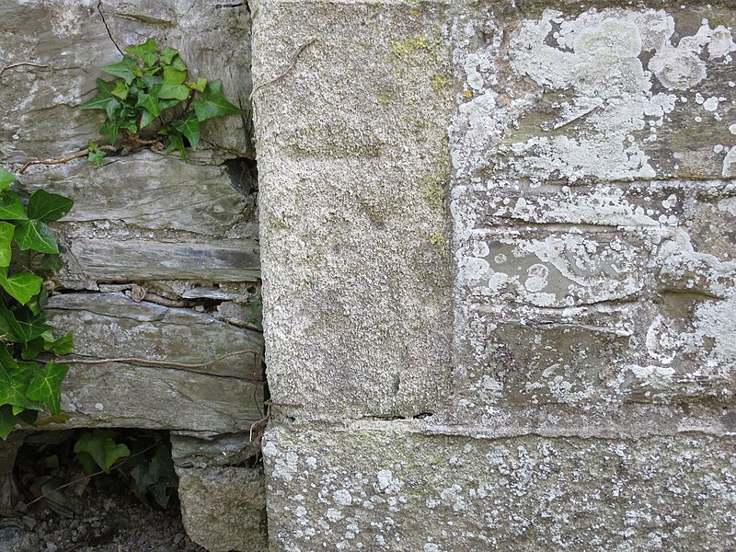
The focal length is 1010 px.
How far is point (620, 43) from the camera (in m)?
0.886
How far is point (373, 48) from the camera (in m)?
0.894
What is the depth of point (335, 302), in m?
0.928
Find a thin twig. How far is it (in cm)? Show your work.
Position in the image: (162, 362)
Edge pixels: (61, 362), (259, 356)
Span in pixels = √((259 - 61)² + (362 - 356)²) = 198 px
True span ≈ 21.0 cm
Distance from the camera = focal length · true span / span in pixels = 1010 · 21.0 / 198 = 107.1 cm
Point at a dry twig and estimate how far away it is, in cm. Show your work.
Position in the image: (63, 158)
Edge pixels: (17, 171), (114, 146)
Span in pixels = √((114 - 17)² + (171 - 146)²) = 100 px
True span ≈ 10.1 cm
Distance from the camera = focal length · true span / span in pixels = 1010 · 10.1 / 100 = 102.0 cm
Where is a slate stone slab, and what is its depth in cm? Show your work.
Position in the image: (165, 259)
Edge pixels: (63, 258), (258, 259)
Span in pixels = √((258 - 63)² + (259 - 258)²) = 195 px
True span ≈ 20.3 cm
Distance from the camera = focal length · true span / span in pixels = 1010 · 20.3 / 195 = 105.1 cm
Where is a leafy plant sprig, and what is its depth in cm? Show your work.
Position in the image: (154, 101)
Edge pixels: (82, 109), (242, 110)
Span in pixels = √((242 - 82)² + (110 - 109)²) = 160 px
True span ≈ 15.9 cm
Distance from the camera = focal length · true span / span in pixels = 1010 · 15.9 / 160 = 100.4 cm
